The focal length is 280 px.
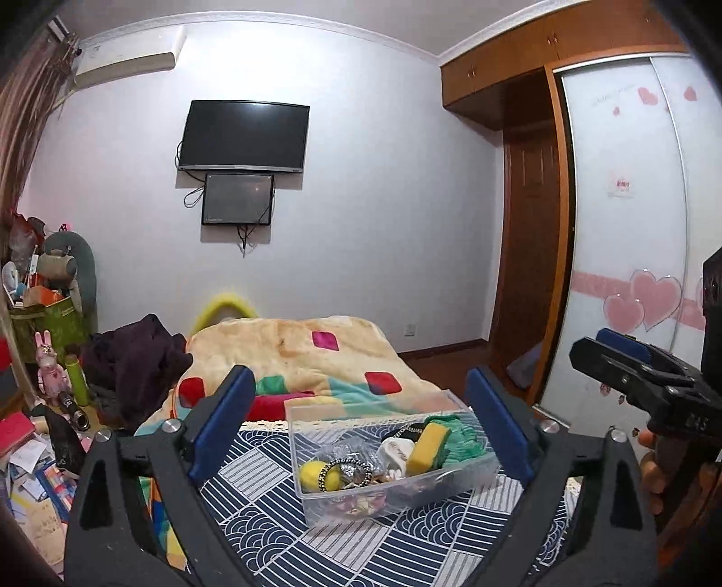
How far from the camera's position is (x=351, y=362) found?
800 mm

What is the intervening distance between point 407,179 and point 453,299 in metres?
1.018

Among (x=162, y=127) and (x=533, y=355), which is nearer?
(x=162, y=127)

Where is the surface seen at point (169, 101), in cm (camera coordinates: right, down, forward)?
(-113.8, -113.0, 105.0)

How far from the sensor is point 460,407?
37.4 centimetres

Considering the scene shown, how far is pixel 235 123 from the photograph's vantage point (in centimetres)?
122.2

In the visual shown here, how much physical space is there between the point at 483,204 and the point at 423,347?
1.316 meters

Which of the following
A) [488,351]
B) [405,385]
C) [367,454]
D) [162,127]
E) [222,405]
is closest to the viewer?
[222,405]

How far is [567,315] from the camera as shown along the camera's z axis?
112.2 centimetres

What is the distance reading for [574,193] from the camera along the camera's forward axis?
1029 millimetres

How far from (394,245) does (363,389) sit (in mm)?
1320

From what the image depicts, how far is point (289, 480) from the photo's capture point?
11.31 inches

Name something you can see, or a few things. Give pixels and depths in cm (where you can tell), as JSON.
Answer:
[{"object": "green knitted cloth", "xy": [462, 444], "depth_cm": 29.3}, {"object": "TV", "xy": [244, 135], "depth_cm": 125.9}, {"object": "beaded ring", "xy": [346, 471]}, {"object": "colourful patchwork blanket", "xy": [312, 356], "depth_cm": 78.1}, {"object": "clear plastic bin", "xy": [316, 489]}, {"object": "dark garment", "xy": [135, 360], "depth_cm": 55.4}]

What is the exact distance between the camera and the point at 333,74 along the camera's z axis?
1420mm

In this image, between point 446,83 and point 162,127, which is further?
point 446,83

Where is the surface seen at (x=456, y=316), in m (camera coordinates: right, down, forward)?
(0.806, 0.202, 2.254)

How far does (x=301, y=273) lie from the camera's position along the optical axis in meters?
1.640

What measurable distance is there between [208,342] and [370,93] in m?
1.795
